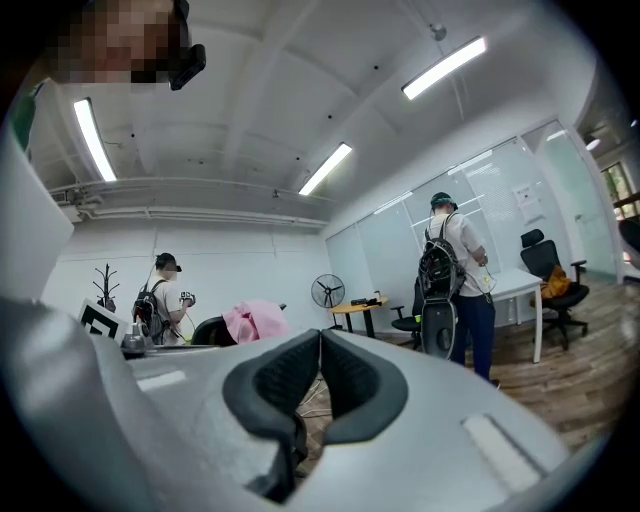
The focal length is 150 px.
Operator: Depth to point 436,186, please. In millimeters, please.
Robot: 2079 millimeters
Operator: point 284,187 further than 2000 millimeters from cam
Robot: Yes
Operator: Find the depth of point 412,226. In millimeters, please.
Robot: 2485 millimeters
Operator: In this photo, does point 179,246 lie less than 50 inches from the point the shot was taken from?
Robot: No
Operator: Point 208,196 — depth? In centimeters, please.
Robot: 304.9 centimeters
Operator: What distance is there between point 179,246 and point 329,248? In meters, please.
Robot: 3.785 meters
